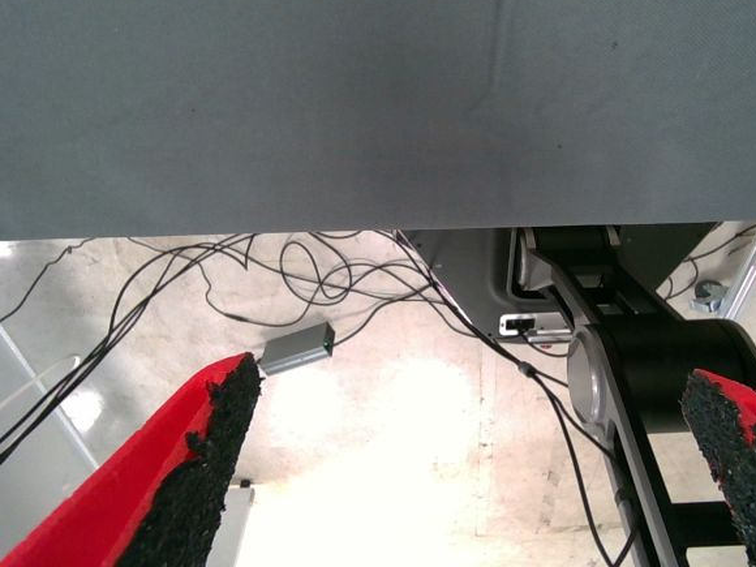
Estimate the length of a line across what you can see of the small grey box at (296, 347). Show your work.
True span ~ 9.8 cm
Edge pixels: (292, 332), (302, 365)
Span in the image = sqrt((302 - 292)**2 + (365 - 332)**2) = 34 px
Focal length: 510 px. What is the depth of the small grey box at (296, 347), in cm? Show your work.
Distance from the camera = focal length * true span / span in the image = 510 * 9.8 / 34 = 147.0 cm
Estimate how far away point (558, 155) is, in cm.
22.6
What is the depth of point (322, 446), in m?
1.682
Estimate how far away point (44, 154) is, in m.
0.218
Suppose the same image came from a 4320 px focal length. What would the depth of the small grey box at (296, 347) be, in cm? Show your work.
Distance from the camera = focal length * true span / span in the image = 4320 * 9.8 / 34 = 1245.2 cm
